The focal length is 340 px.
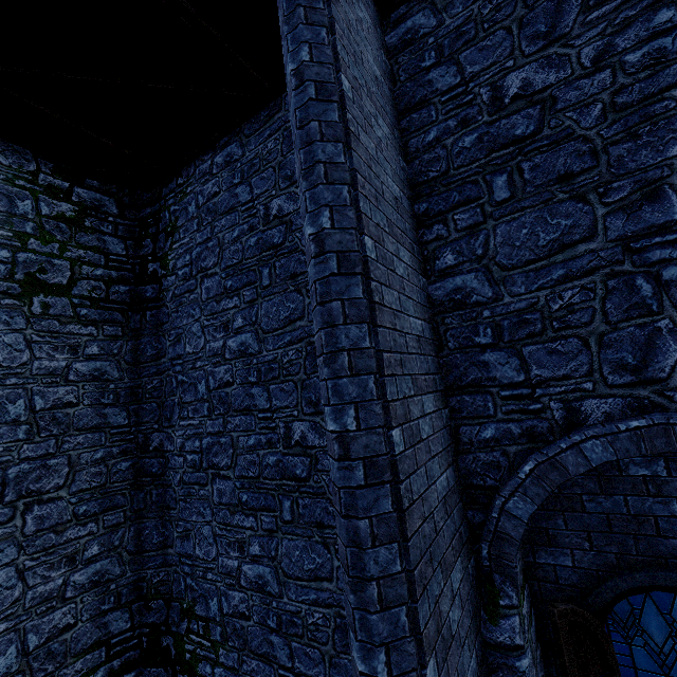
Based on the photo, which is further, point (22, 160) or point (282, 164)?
point (22, 160)

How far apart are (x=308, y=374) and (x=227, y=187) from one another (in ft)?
12.6

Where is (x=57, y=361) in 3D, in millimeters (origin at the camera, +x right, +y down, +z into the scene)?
(-4910, 398, 5918)

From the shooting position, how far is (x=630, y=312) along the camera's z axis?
3000 mm

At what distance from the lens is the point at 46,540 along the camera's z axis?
536 cm

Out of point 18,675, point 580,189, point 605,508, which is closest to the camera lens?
point 580,189

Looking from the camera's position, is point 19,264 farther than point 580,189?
Yes

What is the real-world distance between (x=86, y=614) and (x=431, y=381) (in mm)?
6923

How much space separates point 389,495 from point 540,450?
186 centimetres

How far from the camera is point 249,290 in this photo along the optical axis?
5.62 meters

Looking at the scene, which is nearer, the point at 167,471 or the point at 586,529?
the point at 586,529

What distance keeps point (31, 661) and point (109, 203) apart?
312 inches

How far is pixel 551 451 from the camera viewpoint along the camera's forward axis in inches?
124

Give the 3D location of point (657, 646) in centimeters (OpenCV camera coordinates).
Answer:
(460, 445, 488)

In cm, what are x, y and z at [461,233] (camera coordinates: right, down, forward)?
(140, -119, 384)

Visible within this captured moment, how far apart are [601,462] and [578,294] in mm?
1526

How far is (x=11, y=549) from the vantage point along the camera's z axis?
16.4 feet

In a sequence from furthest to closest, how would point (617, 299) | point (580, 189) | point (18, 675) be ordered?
point (18, 675), point (580, 189), point (617, 299)

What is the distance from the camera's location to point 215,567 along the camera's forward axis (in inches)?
217

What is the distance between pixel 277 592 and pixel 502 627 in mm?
3064

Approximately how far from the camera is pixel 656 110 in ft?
9.90

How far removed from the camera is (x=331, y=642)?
4.30 meters

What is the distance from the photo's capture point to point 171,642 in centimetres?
595
